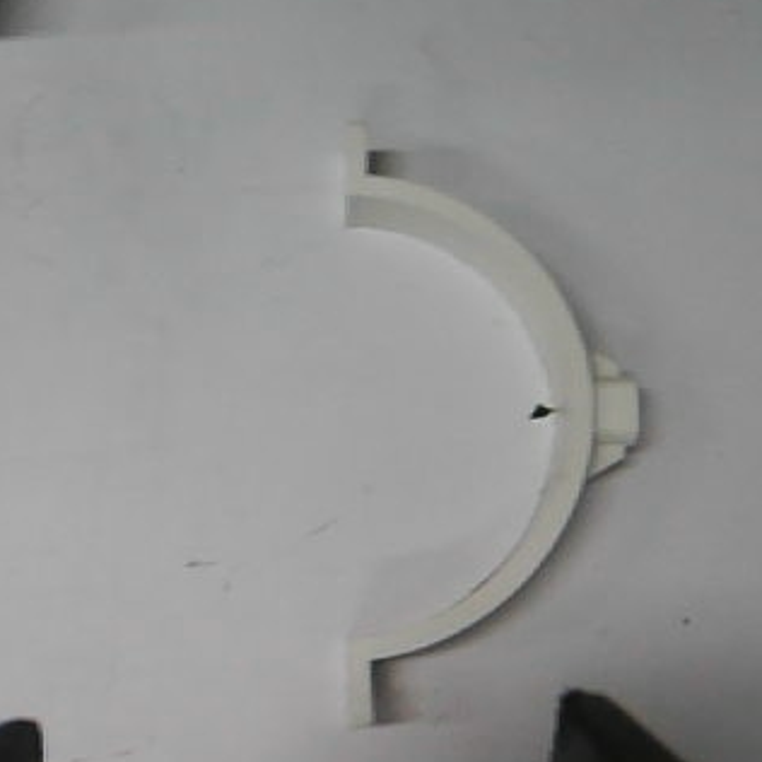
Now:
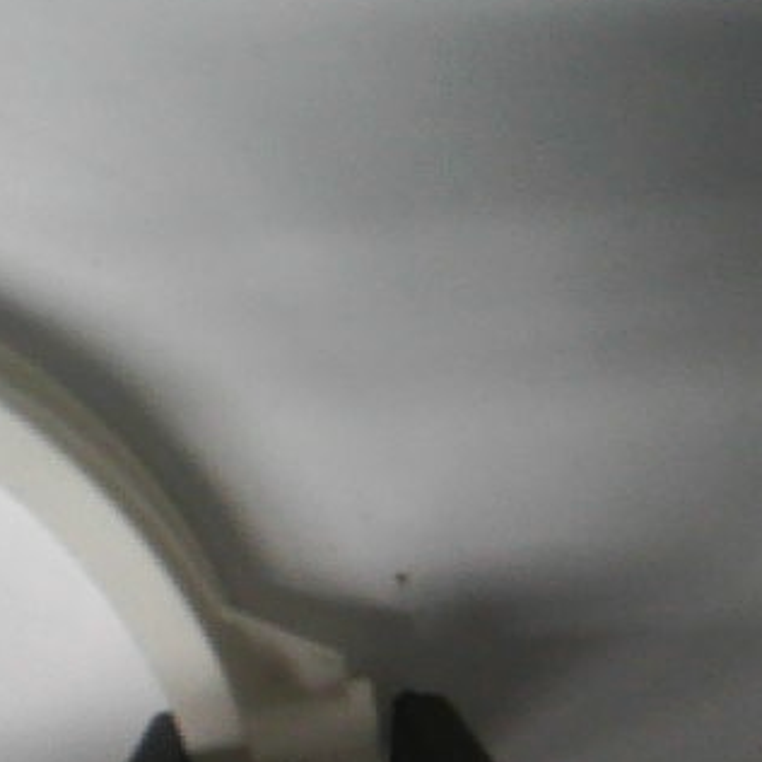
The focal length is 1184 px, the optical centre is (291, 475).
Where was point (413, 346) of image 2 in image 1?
[606, 267]
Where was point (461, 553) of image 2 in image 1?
[627, 348]
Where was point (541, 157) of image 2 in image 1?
[653, 204]
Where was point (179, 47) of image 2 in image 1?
[520, 161]
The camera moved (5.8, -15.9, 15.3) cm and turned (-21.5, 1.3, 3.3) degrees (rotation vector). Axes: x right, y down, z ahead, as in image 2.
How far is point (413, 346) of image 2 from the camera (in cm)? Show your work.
Match in image 1: (606, 267)
Lens distortion: small
Without the rotation = (606, 267) rotated by (21.5, -1.3, -3.3) degrees = (596, -268)
Disparity in y = -268 − 346 = -614 px
Pixels from centre = -268 − 475 = -743 px
Depth = (focal length × move down − pixels from centre × move ahead) / disparity = (1184 × (-15.9) − (-743) × 15.3) / (-614) = (-18825.6 − (-11367.9)) / (-614) = -7457.7 / (-614) = 12.1 cm
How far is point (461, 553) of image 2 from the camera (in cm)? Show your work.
Match in image 1: (627, 348)
Lens distortion: small
Without the rotation = (627, 348) rotated by (21.5, -1.3, -3.3) degrees = (615, -164)
Disparity in y = -164 − 553 = -717 px
Pixels from centre = -164 − 475 = -639 px
Depth = (focal length × move down − pixels from centre × move ahead) / disparity = (1184 × (-15.9) − (-639) × 15.3) / (-717) = (-18825.6 − (-9776.7)) / (-717) = -9048.9 / (-717) = 12.6 cm
